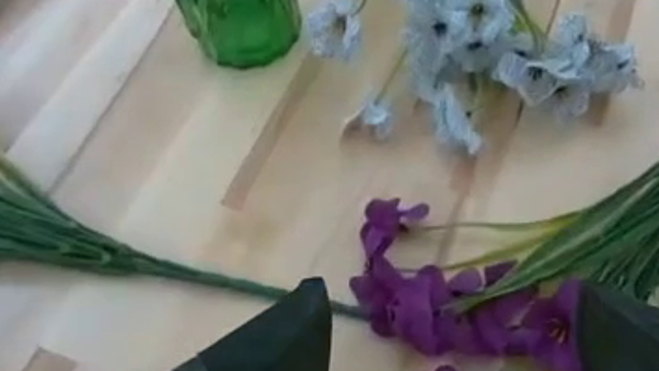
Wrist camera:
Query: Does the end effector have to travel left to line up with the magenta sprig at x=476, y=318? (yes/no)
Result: No.
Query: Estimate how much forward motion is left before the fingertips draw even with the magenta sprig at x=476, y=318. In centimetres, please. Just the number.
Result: 13.1
